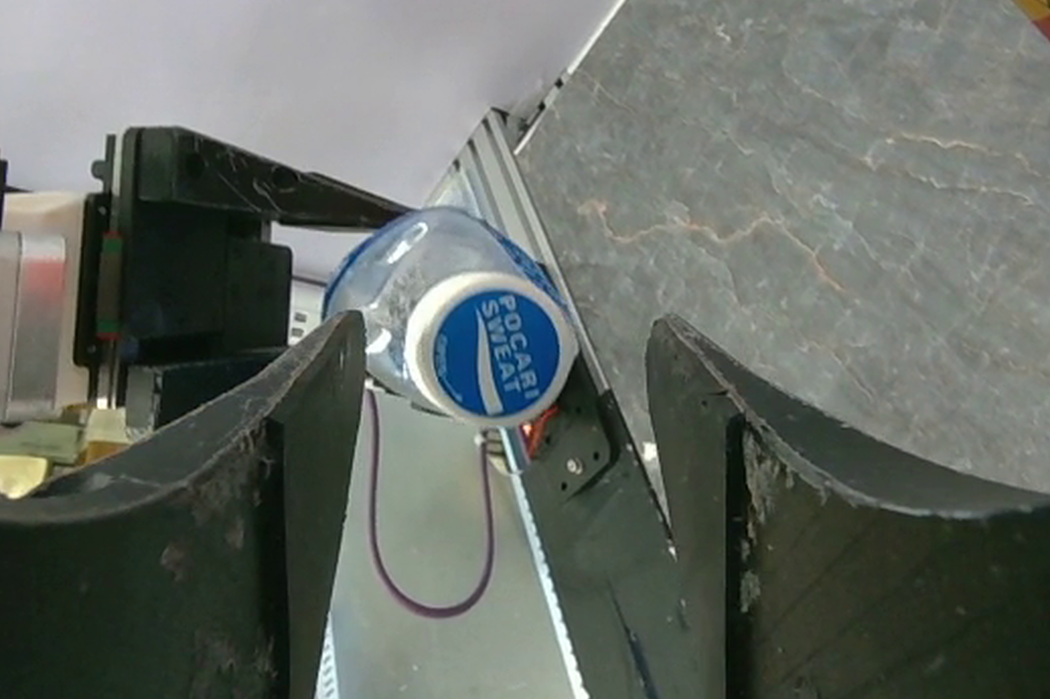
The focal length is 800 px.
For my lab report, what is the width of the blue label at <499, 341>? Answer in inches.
1.0
